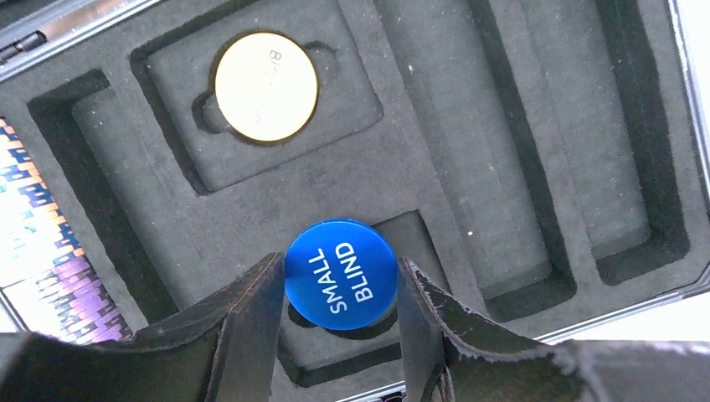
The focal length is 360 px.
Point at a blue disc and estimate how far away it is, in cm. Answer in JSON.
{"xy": [341, 272], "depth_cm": 13.9}
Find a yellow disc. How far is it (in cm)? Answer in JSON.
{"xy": [266, 86], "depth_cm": 16.7}
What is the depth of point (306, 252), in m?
0.139
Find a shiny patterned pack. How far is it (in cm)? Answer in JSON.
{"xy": [33, 243], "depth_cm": 15.8}
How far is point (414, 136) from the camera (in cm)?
15.1
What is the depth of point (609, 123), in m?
0.169
